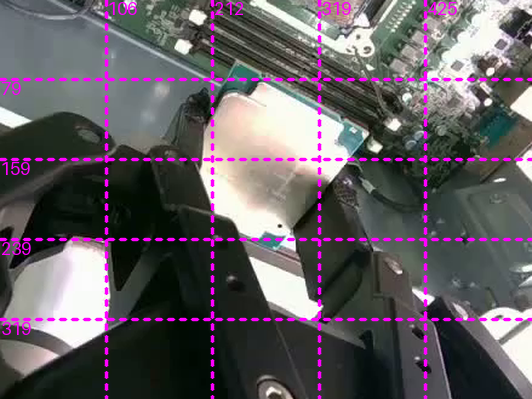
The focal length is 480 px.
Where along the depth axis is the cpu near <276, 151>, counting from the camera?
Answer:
Approx. 14.9 centimeters
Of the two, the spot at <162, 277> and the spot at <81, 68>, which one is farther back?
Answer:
The spot at <81, 68>
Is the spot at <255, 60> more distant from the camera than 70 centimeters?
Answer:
No
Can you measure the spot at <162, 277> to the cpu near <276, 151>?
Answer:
Approx. 6.9 centimeters
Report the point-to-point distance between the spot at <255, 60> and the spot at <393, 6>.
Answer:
Approx. 9.0 centimeters
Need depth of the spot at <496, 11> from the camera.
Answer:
Approx. 30.3 centimeters
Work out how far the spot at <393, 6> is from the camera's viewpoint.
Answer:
Approx. 29.7 centimeters
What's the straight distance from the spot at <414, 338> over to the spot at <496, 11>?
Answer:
Approx. 27.6 centimeters
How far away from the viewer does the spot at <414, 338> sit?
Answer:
Approx. 9.6 centimeters
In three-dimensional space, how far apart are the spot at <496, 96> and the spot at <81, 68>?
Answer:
Approx. 26.5 centimeters
